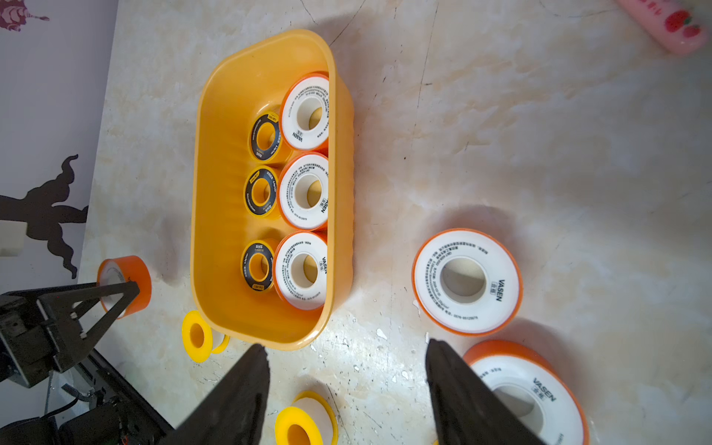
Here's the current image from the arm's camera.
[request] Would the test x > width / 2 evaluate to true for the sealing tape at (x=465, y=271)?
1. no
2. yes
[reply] 2.
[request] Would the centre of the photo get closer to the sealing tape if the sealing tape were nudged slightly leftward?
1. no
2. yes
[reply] 2.
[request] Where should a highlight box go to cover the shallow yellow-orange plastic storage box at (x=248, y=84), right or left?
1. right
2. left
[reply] 2.
